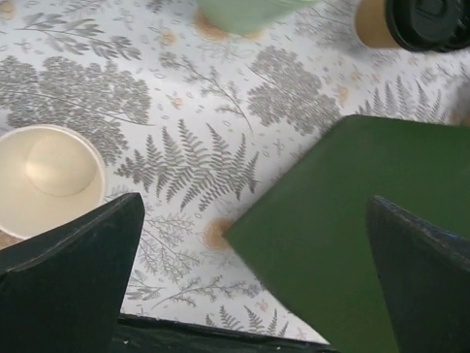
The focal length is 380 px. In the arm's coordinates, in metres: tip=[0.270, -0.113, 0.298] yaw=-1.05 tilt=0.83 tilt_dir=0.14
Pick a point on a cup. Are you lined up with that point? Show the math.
Cup: at (41, 178)
Spot straight below the gripper: (156, 146)
Offset right in the image: about -0.107 m
Offset up in the image: about -0.023 m
Image right, in the arm's axes = (cos(yaw), sin(yaw)) = (cos(-1.05), sin(-1.05)) = (0.498, -0.867)
Image up, in the arm's axes = (-sin(yaw), cos(yaw)) = (0.867, 0.498)
Move = offset right * image right + offset up * image up = -0.107 * (0.498, -0.867) + (-0.023) * (0.867, 0.498) = (-0.073, 0.081) m
Target = tip + move = (0.270, -0.113) + (-0.073, 0.081) = (0.197, -0.032) m
Distance to move = sqrt((-0.073)^2 + 0.081^2) = 0.109 m
Lined up (within 0.02 m)? 0.109 >= 0.02, so no
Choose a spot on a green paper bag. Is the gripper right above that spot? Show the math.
Green paper bag: at (469, 179)
Spot straight below the gripper: (156, 146)
Offset right in the image: about 0.167 m
Offset up in the image: about -0.007 m
Image right, in the arm's axes = (cos(yaw), sin(yaw)) = (cos(-1.05), sin(-1.05)) = (0.498, -0.867)
Image up, in the arm's axes = (-sin(yaw), cos(yaw)) = (0.867, 0.498)
Move = offset right * image right + offset up * image up = 0.167 * (0.498, -0.867) + (-0.007) * (0.867, 0.498) = (0.077, -0.148) m
Target = tip + move = (0.270, -0.113) + (0.077, -0.148) = (0.347, -0.261) m
Distance to move = sqrt(0.077^2 + (-0.148)^2) = 0.167 m
Lined up (within 0.02 m)? 0.167 >= 0.02, so no
